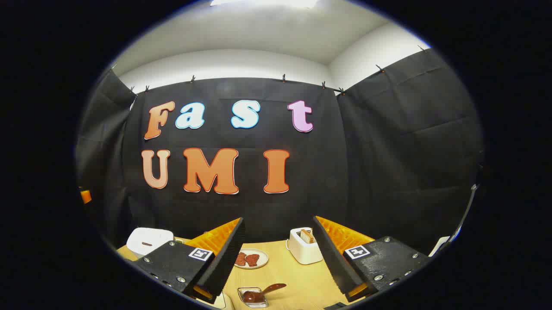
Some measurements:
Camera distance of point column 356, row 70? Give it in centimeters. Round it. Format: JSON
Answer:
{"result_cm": 111}
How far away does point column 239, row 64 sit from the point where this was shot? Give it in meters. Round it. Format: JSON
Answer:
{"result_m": 1.11}
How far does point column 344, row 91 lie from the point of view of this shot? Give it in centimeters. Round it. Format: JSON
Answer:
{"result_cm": 103}
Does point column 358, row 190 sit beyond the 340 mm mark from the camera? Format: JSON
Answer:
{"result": true}
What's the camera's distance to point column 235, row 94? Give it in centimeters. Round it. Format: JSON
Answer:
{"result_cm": 86}
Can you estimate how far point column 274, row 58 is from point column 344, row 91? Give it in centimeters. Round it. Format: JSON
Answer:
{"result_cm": 104}
